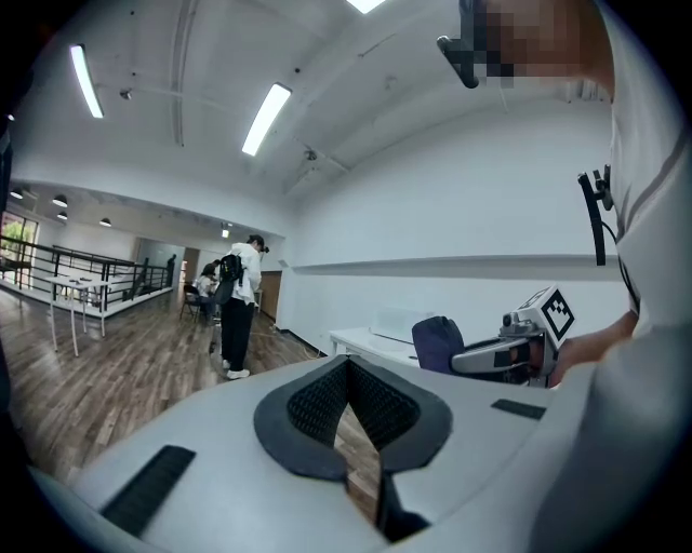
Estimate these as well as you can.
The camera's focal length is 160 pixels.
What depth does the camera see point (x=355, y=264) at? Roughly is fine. 2.2 metres
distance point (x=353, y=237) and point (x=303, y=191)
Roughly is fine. 2.1 metres
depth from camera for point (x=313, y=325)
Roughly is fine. 2.8 metres
